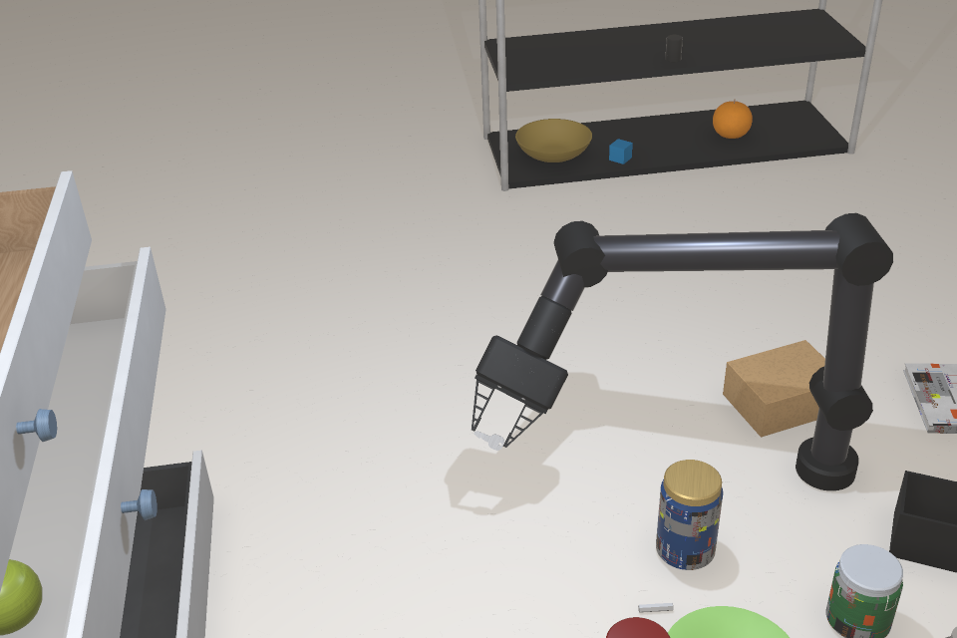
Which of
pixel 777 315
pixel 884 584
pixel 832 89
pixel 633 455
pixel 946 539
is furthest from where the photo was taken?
pixel 832 89

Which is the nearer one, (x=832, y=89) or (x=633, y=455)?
(x=633, y=455)

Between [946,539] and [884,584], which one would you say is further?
[946,539]

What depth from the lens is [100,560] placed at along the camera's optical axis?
2.910 ft

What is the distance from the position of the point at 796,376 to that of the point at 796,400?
0.043 metres

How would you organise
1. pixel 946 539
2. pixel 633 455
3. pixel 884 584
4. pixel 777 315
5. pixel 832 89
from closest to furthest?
pixel 884 584 < pixel 946 539 < pixel 633 455 < pixel 777 315 < pixel 832 89

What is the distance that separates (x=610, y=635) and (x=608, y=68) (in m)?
1.245

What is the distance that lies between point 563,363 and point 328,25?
5.174ft

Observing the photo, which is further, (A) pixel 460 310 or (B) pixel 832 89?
(B) pixel 832 89

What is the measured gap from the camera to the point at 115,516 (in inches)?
37.46

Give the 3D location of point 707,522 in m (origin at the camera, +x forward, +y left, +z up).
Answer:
(1.325, -0.277, -0.247)

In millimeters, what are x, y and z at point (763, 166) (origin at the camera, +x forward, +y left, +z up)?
(2216, -575, 307)

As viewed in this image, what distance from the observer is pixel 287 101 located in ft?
8.385

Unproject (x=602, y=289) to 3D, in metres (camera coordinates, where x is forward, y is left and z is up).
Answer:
(1.885, -0.214, 0.051)

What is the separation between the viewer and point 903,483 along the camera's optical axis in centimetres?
138.1

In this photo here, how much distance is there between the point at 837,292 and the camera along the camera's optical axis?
4.324 feet

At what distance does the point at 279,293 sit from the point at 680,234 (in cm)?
81.8

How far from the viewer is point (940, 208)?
6.757ft

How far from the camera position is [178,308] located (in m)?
1.886

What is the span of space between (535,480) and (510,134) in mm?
1036

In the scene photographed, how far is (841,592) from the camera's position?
1.253m

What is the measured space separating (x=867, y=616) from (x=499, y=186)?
118.9 centimetres

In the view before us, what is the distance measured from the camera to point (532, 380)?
138.9cm
